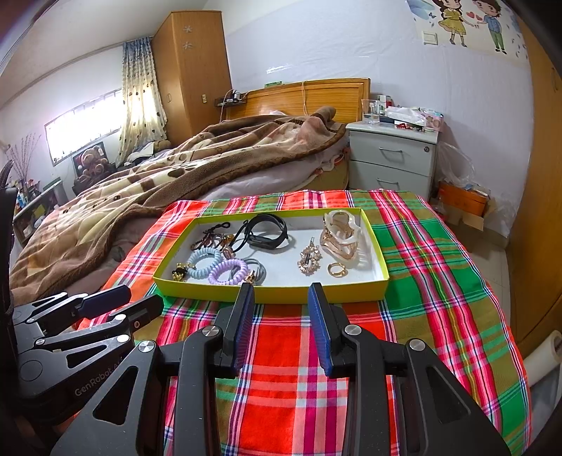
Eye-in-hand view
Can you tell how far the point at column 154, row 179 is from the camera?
Its depth is about 81.6 centimeters.
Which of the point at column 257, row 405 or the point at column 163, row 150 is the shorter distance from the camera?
The point at column 257, row 405, by the look of it.
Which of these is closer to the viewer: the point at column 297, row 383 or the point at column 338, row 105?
The point at column 297, row 383 is closer.
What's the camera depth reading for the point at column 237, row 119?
About 134.9 centimeters from the camera.
